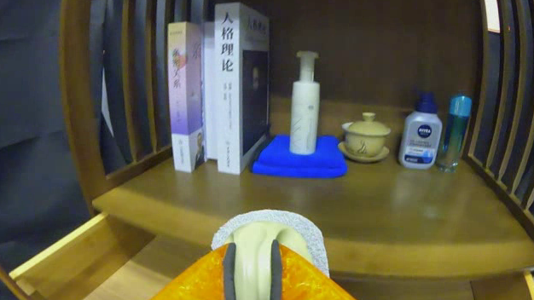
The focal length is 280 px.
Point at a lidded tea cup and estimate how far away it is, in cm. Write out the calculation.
Position in the image: (365, 137)
Opposite edges: (342, 134), (386, 140)
Apparent span = sqrt((386 - 342)^2 + (140 - 134)^2) = 44 px
Actual span ≈ 7.0 cm
Distance = focal length * actual span / apparent span = 280 * 7.0 / 44 = 44.5 cm
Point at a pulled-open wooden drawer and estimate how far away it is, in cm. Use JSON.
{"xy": [74, 256], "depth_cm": 24.0}
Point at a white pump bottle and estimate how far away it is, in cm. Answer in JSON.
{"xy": [305, 105], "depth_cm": 41.6}
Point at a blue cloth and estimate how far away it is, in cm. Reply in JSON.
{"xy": [300, 159], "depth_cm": 38.8}
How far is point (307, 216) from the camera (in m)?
0.283
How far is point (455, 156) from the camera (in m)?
0.376
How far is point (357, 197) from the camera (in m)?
0.323
